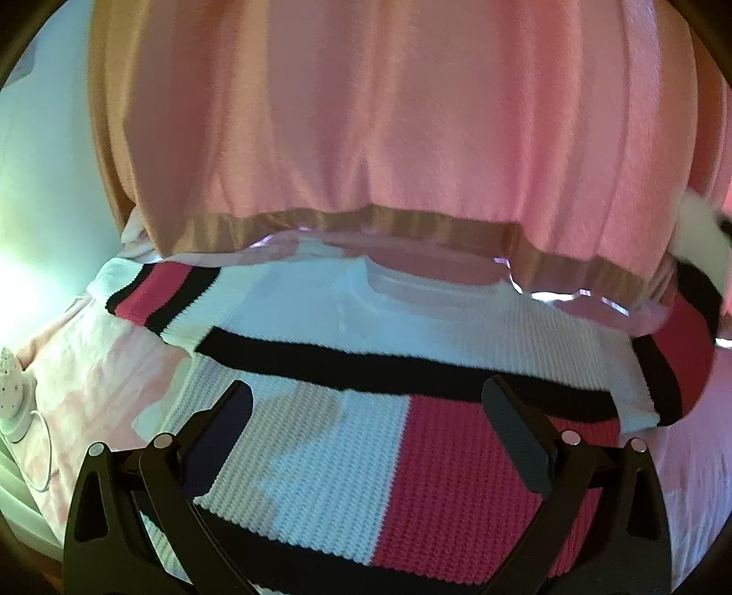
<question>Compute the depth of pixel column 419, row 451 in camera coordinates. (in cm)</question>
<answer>19.6 cm</answer>
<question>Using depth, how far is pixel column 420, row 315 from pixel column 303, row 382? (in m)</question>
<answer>0.142 m</answer>
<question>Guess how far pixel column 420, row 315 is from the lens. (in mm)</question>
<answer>302 mm</answer>
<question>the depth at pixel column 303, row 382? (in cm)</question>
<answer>24.1 cm</answer>
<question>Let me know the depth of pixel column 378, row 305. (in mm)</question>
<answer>314 mm</answer>
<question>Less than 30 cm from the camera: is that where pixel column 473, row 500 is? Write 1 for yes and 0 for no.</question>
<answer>1</answer>
